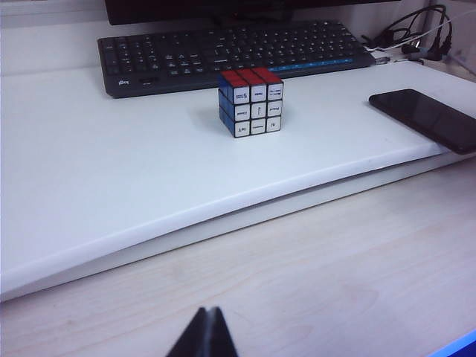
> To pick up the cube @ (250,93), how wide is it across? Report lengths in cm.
7.4 cm
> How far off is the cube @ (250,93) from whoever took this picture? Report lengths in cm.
35.5 cm
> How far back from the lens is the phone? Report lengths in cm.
38.4 cm
